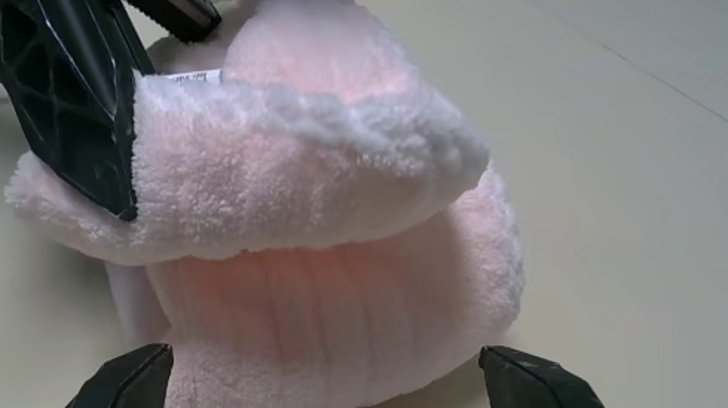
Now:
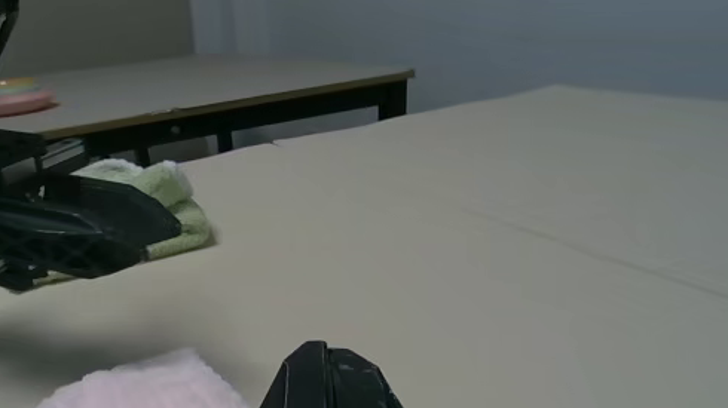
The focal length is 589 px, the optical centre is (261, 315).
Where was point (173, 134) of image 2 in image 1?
out of view
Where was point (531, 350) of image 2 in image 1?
[636, 192]
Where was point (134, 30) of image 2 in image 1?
out of view
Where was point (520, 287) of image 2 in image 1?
[642, 137]
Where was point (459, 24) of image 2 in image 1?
out of view
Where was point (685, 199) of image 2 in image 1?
out of view
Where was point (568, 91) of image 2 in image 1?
out of view
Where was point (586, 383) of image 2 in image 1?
[682, 232]
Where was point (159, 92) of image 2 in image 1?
out of view
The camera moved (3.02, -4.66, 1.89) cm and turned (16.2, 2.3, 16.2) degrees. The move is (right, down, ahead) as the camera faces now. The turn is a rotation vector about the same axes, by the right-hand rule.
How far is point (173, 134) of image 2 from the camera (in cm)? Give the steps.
Same point in image 1: out of view, so can't triangulate
Estimated depth ≈ 116.9 cm
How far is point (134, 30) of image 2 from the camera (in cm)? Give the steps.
Same point in image 1: out of view, so can't triangulate
Estimated depth ≈ 223.8 cm
